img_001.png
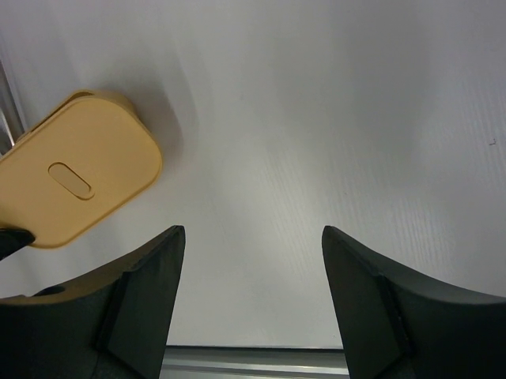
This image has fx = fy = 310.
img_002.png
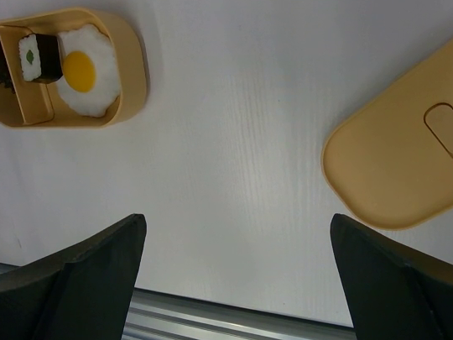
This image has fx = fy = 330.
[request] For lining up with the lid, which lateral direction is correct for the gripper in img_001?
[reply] Left
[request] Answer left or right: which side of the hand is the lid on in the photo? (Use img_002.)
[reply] Right
